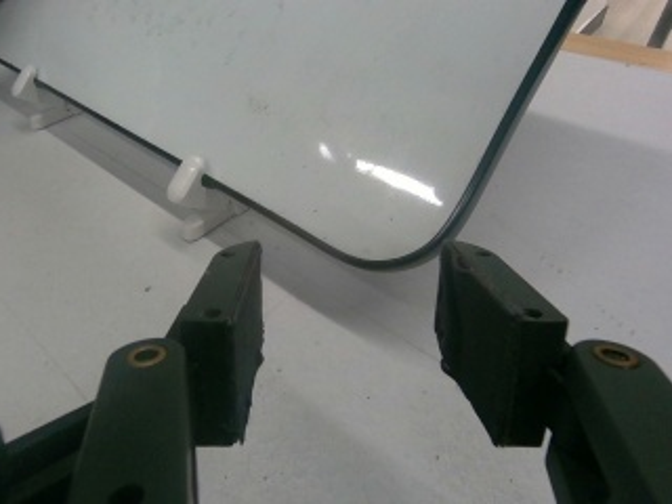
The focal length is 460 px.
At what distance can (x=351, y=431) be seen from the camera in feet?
0.490

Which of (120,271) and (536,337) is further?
(120,271)

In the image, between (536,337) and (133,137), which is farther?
(133,137)

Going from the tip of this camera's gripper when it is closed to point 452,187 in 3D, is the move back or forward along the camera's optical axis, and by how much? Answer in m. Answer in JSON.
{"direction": "forward", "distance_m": 0.039}

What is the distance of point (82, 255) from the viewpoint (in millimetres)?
208

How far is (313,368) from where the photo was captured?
16.5 cm

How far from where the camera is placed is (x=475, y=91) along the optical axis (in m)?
0.153

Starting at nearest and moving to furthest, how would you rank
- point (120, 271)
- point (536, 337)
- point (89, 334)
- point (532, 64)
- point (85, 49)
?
point (536, 337)
point (532, 64)
point (89, 334)
point (120, 271)
point (85, 49)

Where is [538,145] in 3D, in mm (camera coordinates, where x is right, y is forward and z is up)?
(114, 265, 60)

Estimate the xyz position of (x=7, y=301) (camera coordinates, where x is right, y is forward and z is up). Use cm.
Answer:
(-14.3, 18.9, -2.1)

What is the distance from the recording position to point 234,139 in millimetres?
195

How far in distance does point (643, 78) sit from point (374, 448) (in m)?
0.318

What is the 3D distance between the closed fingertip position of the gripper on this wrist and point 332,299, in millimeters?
77

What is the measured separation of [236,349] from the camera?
0.073m

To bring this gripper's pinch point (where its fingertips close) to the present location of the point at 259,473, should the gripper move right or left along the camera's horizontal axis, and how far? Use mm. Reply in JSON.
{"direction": "left", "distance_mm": 26}

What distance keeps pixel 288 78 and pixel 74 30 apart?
169 mm

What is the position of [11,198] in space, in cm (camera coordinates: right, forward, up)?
(-17.8, 23.9, 2.9)

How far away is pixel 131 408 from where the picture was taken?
0.186 feet

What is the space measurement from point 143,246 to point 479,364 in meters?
0.174

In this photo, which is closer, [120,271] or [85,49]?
[120,271]

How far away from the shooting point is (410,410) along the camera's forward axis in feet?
0.507

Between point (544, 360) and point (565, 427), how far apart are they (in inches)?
0.40

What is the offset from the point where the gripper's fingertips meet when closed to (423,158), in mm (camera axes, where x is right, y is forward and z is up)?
(27, 45, 38)

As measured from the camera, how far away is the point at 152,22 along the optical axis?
0.765 ft

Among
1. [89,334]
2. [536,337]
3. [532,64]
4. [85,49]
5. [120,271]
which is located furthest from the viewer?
[85,49]

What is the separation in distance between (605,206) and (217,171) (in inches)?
7.28
